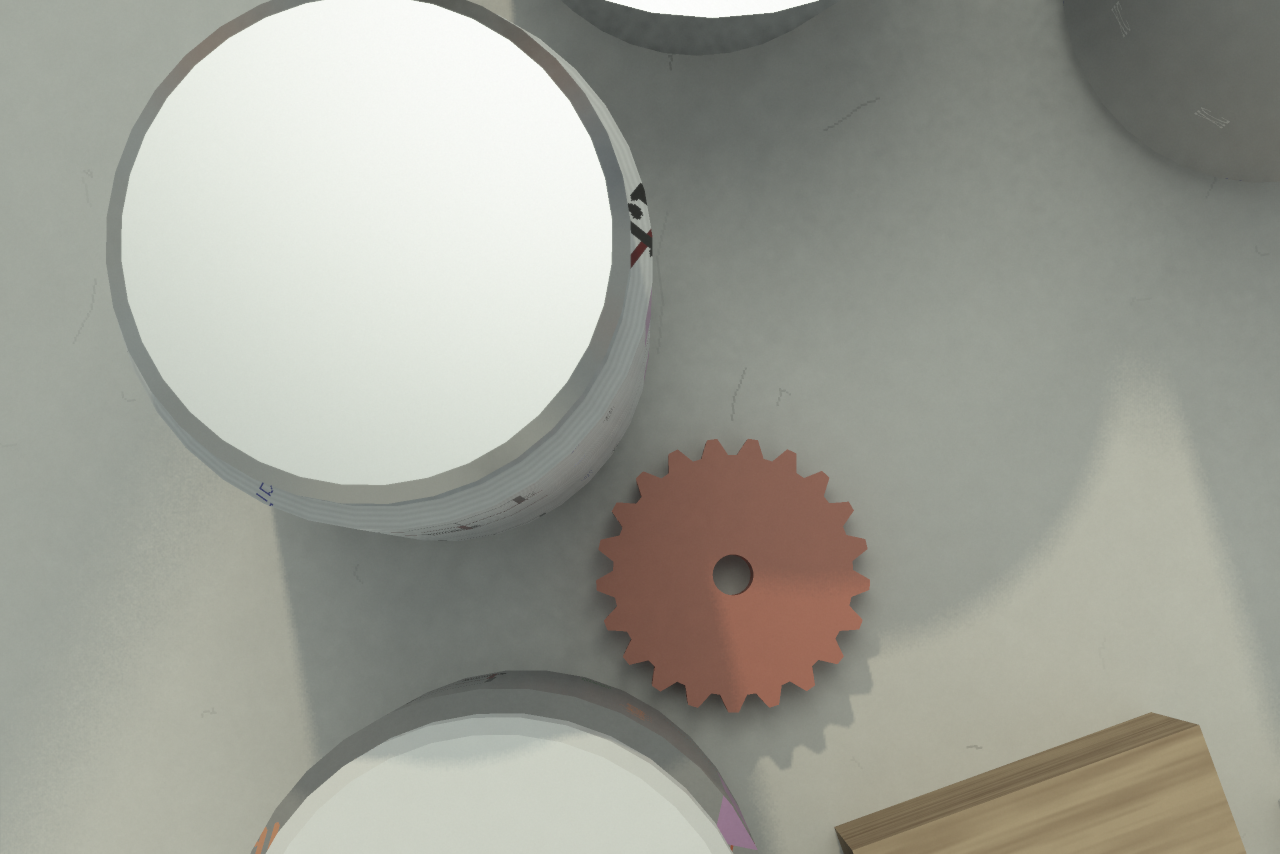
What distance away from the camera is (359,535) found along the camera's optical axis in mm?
480

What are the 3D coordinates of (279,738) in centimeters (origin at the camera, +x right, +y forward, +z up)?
(-5.5, 47.8, -4.8)

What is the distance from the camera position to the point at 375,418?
1.108 feet

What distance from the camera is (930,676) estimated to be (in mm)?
479

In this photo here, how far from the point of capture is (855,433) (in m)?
0.480

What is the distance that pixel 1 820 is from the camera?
477 mm

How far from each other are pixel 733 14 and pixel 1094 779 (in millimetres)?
126

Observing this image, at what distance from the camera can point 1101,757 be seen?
440mm

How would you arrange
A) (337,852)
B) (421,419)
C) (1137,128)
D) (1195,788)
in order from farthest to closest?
(1137,128)
(1195,788)
(337,852)
(421,419)

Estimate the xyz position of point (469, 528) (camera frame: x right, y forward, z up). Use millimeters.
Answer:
(-22, 406, -13)

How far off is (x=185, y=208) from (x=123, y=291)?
0.037 ft

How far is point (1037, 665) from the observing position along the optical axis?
47.9 centimetres

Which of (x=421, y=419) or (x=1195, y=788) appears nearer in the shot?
(x=421, y=419)

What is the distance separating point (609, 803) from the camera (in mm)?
375

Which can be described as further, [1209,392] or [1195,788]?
[1209,392]

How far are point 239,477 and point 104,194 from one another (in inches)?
5.41

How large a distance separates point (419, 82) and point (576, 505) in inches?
5.88
